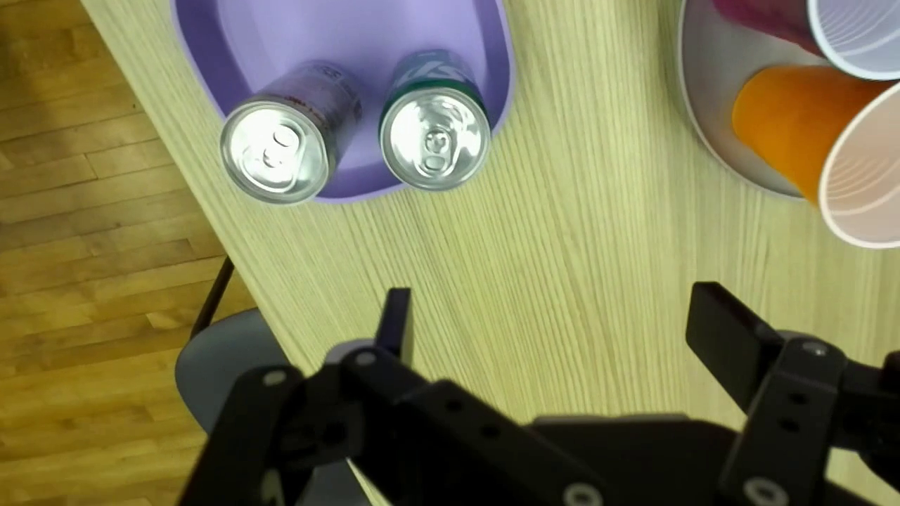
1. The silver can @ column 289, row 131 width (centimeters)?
around 5.2 cm
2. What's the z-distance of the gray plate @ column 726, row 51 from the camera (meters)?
around 0.330 m
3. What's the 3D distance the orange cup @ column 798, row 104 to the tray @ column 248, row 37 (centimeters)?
around 33.0 cm
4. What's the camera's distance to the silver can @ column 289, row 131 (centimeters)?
around 24.7 cm
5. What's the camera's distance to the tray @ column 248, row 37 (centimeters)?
around 33.1 cm
